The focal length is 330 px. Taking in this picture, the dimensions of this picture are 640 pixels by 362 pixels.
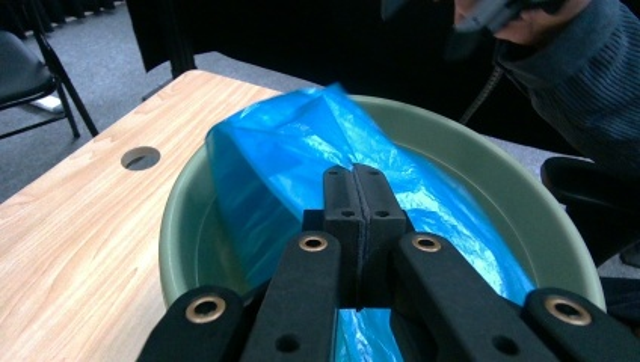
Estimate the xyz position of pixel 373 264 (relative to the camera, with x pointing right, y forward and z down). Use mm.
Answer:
(13, 82, 21)

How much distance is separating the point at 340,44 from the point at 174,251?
1236 millimetres

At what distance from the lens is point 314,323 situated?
0.051 m

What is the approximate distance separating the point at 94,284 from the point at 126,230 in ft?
0.219

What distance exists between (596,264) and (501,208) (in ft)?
1.408

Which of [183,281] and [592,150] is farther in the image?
[592,150]

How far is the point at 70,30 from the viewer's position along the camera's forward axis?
1931 mm

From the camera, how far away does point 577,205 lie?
418mm

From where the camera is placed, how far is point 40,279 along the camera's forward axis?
1.054ft

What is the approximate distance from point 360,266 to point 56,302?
14.05 inches

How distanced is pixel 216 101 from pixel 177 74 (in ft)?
3.568

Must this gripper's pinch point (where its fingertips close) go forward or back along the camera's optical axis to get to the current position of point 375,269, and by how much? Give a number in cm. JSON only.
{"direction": "back", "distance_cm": 3.1}

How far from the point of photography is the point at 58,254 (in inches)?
13.47

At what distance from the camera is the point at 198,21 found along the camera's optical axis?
1.420m

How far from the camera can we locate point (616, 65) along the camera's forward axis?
0.280 meters

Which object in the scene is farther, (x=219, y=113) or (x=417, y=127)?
(x=219, y=113)

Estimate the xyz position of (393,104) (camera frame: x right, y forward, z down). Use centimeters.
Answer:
(5.5, 24.6, -5.8)

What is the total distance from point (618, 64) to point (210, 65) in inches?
63.62

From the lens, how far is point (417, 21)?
3.405 feet

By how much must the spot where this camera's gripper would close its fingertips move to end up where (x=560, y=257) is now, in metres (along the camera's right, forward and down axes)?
(0.119, 0.060, 0.033)

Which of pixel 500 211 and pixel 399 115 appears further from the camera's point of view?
pixel 399 115

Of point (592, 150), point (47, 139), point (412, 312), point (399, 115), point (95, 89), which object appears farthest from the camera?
point (95, 89)

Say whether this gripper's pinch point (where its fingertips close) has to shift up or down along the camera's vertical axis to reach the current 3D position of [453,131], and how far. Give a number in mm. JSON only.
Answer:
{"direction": "up", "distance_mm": 43}

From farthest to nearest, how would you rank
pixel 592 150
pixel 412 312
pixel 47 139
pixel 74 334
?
pixel 47 139
pixel 592 150
pixel 74 334
pixel 412 312

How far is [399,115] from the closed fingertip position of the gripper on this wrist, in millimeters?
154

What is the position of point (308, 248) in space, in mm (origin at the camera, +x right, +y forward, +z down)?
(-2, 71, 14)

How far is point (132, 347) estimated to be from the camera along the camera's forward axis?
0.289 m
